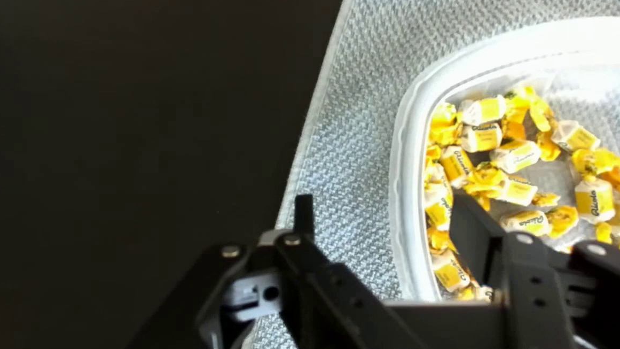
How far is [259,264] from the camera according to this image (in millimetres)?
120

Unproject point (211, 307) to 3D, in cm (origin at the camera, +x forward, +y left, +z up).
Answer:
(9.3, 2.3, -3.2)

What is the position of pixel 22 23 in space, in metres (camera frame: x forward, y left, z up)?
(0.250, 0.180, 0.094)

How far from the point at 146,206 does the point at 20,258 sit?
87 mm

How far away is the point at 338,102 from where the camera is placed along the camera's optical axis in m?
0.236

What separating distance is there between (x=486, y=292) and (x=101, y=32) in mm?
277

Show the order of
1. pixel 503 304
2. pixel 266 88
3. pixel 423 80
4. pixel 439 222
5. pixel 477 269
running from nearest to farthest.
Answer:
pixel 503 304 → pixel 477 269 → pixel 423 80 → pixel 439 222 → pixel 266 88

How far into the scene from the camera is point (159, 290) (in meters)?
0.244

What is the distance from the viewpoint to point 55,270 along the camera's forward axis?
24.6cm

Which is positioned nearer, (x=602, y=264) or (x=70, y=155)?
(x=602, y=264)

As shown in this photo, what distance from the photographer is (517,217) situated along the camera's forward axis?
8.55 inches

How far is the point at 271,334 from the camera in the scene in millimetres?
240

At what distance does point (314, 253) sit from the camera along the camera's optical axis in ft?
0.383

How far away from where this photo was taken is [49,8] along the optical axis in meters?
0.250

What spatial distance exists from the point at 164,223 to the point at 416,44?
0.187m

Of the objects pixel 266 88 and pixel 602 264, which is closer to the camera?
pixel 602 264

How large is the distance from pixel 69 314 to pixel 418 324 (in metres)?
0.241
